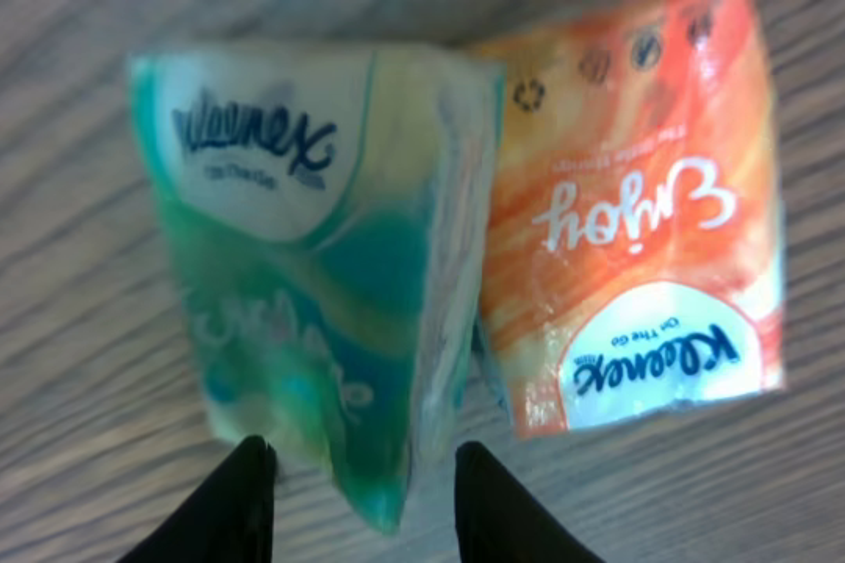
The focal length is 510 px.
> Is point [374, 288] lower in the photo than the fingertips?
no
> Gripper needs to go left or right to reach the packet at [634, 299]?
right
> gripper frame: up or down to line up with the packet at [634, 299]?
up
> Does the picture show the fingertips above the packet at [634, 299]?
no
